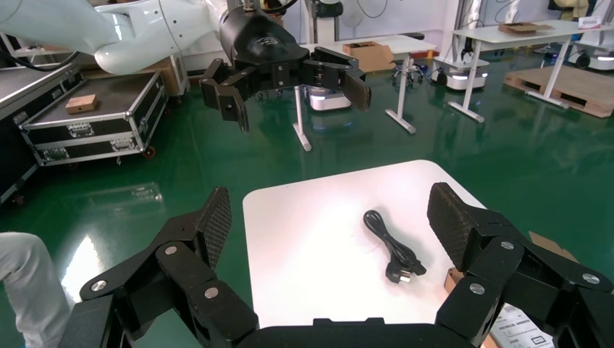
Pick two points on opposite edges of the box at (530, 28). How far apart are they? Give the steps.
Actual size ≈ 44.0 cm
Opposite edges: (499, 28), (552, 28)
Size in the image = 552 - 499 = 53 px
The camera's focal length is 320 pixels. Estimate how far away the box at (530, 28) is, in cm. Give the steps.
Depth = focal length × actual size / size in the image = 320 × 44.0 / 53 = 265.7 cm
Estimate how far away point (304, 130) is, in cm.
296.1
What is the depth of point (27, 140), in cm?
215.2
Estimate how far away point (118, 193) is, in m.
2.225
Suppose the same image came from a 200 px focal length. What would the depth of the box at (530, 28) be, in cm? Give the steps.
Depth = focal length × actual size / size in the image = 200 × 44.0 / 53 = 166.0 cm
